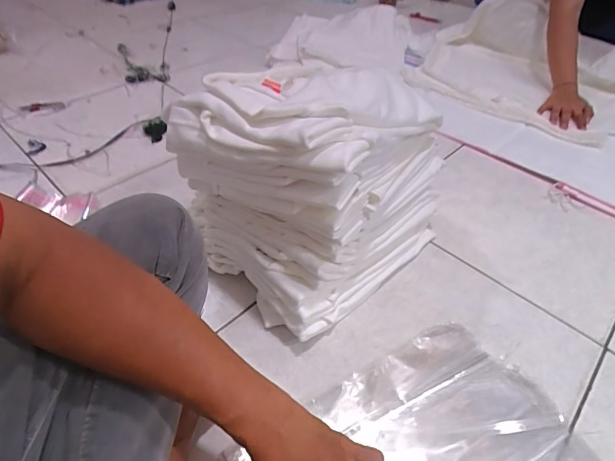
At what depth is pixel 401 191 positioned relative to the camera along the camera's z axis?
587mm

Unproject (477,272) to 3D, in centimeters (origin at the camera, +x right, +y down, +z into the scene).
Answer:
(27.9, 6.8, 65.1)

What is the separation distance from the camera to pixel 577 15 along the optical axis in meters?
1.08

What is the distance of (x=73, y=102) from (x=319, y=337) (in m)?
0.91

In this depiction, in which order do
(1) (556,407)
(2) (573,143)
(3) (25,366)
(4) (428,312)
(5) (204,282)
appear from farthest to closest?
(2) (573,143)
(4) (428,312)
(1) (556,407)
(5) (204,282)
(3) (25,366)

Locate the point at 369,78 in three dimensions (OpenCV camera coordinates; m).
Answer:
(0.088, -0.217, 0.560)

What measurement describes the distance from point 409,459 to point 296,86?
46.0 centimetres

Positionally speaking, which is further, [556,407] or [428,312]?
[428,312]

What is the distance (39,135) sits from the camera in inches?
35.74

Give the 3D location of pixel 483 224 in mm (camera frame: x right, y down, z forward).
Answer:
(329, -13, 739)

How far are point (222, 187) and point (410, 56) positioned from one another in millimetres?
1002

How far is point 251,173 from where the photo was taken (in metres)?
0.46

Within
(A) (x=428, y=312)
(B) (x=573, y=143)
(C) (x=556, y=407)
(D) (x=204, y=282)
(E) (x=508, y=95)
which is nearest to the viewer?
(D) (x=204, y=282)

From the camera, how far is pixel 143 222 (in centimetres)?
37.4

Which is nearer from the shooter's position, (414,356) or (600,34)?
(414,356)

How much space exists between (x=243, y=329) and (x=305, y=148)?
0.29 meters

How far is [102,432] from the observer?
1.038 feet

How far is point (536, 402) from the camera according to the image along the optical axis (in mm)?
496

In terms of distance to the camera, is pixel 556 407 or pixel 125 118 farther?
pixel 125 118

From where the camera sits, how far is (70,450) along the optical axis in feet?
1.02

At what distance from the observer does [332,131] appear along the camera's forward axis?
16.17 inches

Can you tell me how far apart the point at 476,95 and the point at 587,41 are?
0.45 metres

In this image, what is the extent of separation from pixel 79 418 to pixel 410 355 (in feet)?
1.28
